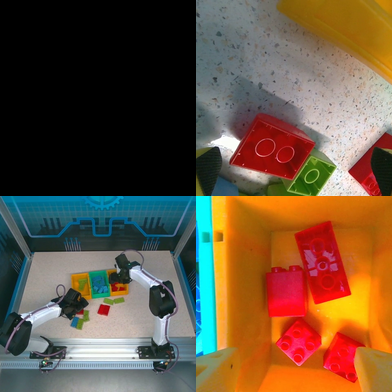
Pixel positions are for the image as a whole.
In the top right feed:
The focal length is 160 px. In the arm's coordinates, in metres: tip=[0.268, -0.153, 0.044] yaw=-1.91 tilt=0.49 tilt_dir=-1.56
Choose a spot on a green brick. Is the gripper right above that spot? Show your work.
Green brick: at (311, 173)
Where the gripper would land: (286, 142)
Error right in the image ≈ 0.022 m
Error up in the image ≈ -0.037 m
Image right, in the arm's axes = (cos(yaw), sin(yaw)) = (cos(-1.91), sin(-1.91)) = (-0.333, -0.943)
Image up, in the arm's axes = (-sin(yaw), cos(yaw)) = (0.943, -0.333)
Move = error right · image right + error up · image up = 0.022 · (-0.333, -0.943) + (-0.037) · (0.943, -0.333) = (-0.042, -0.008) m
Goal = tip + move = (0.268, -0.153) + (-0.042, -0.008) = (0.226, -0.161) m
Distance to move = √((-0.042)² + (-0.008)²) = 0.043 m
Lined up (within 0.02 m)? 0.043 ≥ 0.02, so no
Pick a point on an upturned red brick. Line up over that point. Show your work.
Upturned red brick: at (272, 147)
Where the gripper would land: (286, 142)
Error right in the image ≈ -0.010 m
Error up in the image ≈ 0.000 m
Image right, in the arm's axes = (cos(yaw), sin(yaw)) = (cos(-1.91), sin(-1.91)) = (-0.333, -0.943)
Image up, in the arm's axes = (-sin(yaw), cos(yaw)) = (0.943, -0.333)
Move = error right · image right + error up · image up = -0.010 · (-0.333, -0.943) + 0.000 · (0.943, -0.333) = (0.003, 0.009) m
Goal = tip + move = (0.268, -0.153) + (0.003, 0.009) = (0.271, -0.144) m
Distance to move = √(0.003² + 0.009²) = 0.009 m
Lined up already (within 0.02 m)? 0.009 < 0.02, so yes
